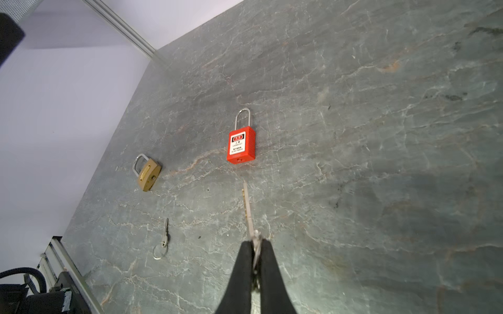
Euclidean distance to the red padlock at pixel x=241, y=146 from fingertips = 170mm
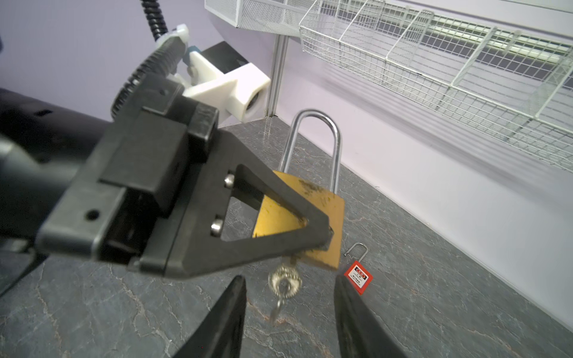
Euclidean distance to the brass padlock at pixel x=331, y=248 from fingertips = 40mm
